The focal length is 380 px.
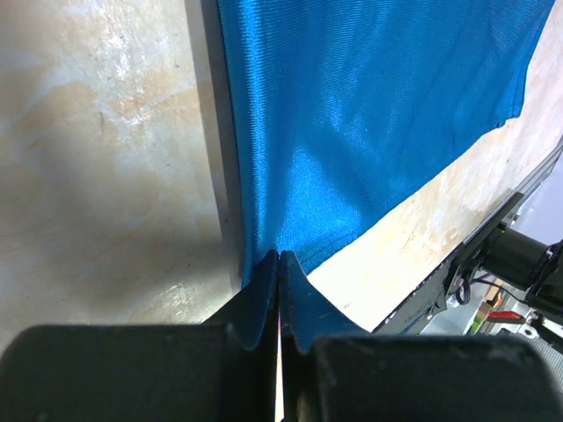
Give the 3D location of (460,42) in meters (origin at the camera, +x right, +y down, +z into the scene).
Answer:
(0.086, -0.081, 0.182)

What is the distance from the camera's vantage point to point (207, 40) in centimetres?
8.9

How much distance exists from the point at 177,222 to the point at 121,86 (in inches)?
1.65

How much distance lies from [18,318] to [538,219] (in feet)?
2.787

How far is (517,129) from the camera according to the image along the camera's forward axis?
35.4 cm

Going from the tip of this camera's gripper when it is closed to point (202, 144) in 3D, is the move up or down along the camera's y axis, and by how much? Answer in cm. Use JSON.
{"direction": "up", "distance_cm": 3.7}

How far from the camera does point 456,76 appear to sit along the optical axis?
19.6 centimetres

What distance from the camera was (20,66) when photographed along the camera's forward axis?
66 millimetres

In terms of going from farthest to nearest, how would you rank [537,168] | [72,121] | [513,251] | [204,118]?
1. [537,168]
2. [513,251]
3. [204,118]
4. [72,121]

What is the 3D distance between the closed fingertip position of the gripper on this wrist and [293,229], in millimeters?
13

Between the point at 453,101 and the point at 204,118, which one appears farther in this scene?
the point at 453,101

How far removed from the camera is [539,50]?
0.285 metres

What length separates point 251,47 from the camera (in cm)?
9.5

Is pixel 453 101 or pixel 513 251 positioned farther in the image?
pixel 513 251

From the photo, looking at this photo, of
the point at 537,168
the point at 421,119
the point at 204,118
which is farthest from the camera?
the point at 537,168

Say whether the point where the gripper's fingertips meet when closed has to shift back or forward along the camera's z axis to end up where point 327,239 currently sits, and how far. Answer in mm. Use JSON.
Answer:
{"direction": "forward", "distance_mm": 23}

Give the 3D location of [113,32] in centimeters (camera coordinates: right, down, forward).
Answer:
(-3.3, -3.5, 7.3)

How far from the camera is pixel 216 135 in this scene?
104 mm

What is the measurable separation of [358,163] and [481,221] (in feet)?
1.159

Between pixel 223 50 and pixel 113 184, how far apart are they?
0.042 metres

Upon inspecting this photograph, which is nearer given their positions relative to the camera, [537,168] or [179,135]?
[179,135]

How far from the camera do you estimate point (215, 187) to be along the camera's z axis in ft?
0.371

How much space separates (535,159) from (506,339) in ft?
1.899

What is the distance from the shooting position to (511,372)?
31 mm

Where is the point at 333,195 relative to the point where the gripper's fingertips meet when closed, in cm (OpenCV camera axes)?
(2.3, -2.6, 1.1)

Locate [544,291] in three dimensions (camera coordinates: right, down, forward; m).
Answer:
(0.290, 0.089, 0.417)

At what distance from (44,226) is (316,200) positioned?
96 millimetres
